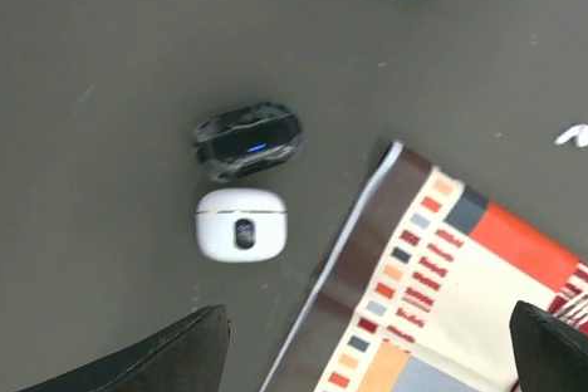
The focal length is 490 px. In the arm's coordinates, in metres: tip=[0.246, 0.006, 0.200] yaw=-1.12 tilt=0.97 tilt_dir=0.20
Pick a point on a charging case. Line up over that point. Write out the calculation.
Charging case: pixel (242, 222)
Spot straight below the gripper: (274, 297)
Offset right in the image ≈ -0.022 m
Offset up in the image ≈ 0.045 m
Image right, in the arm's axes = (cos(yaw), sin(yaw)) = (cos(-1.12), sin(-1.12)) = (0.436, -0.900)
Image up, in the arm's axes = (-sin(yaw), cos(yaw)) = (0.900, 0.436)
Move = offset right × image right + offset up × image up = -0.022 × (0.436, -0.900) + 0.045 × (0.900, 0.436) = (0.031, 0.039) m
New position = tip + move = (0.246, 0.006) + (0.031, 0.039) = (0.277, 0.045) m
Distance to move = √(0.031² + 0.039²) = 0.050 m
Lined up before the move (within 0.02 m)? 0.050 ≥ 0.02, so no
